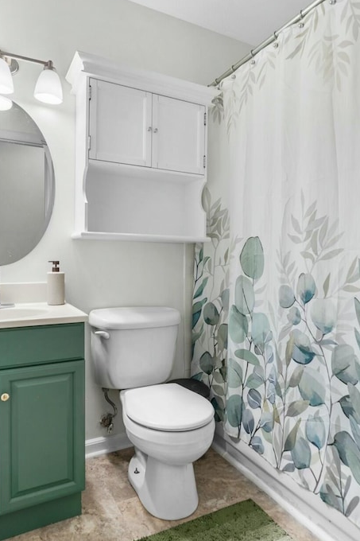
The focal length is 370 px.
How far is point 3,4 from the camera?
1.72m

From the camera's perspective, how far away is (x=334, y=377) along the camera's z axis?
4.49 feet

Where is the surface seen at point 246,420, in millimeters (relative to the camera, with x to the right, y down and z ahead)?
(323, 727, 1821)

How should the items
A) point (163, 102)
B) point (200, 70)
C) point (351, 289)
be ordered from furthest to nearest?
point (200, 70) > point (163, 102) > point (351, 289)

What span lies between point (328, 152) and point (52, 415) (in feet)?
4.77

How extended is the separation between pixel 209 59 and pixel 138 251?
1309mm

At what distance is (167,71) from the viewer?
2.16 meters

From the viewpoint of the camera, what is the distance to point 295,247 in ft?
5.01

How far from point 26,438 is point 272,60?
73.7 inches

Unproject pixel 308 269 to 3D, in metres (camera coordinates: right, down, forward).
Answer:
(0.51, -0.01, 1.47)

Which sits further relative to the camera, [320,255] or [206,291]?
[206,291]

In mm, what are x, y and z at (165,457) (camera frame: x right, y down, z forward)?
(-58, 740, 1479)

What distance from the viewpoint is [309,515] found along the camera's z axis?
1552 millimetres

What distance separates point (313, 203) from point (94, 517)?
1.56 m

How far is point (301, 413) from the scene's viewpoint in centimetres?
150

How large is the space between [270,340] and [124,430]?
1.03m

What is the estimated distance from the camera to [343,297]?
1321mm

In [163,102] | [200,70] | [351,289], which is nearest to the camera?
[351,289]

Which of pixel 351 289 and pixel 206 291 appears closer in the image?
pixel 351 289

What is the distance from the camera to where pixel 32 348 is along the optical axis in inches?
55.0

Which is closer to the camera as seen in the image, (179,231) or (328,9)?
(328,9)

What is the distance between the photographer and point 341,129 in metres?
1.32

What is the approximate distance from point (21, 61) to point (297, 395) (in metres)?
1.98
